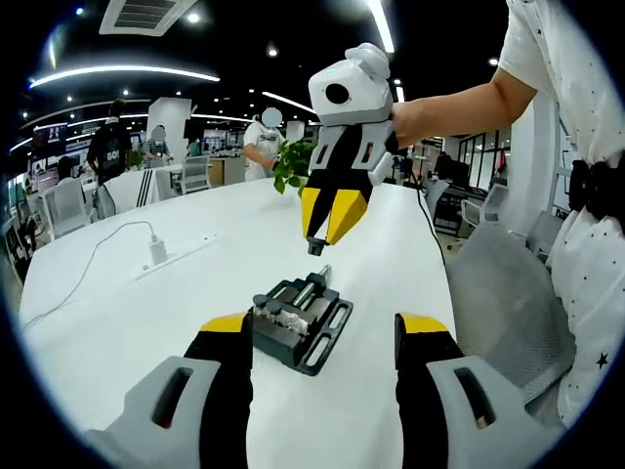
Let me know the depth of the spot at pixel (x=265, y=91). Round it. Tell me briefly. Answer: Close to 465cm.
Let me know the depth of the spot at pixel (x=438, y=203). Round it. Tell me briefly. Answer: Close to 268cm.
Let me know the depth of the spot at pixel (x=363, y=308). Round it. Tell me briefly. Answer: Close to 32cm.
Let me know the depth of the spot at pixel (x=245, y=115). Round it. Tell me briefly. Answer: Close to 556cm.
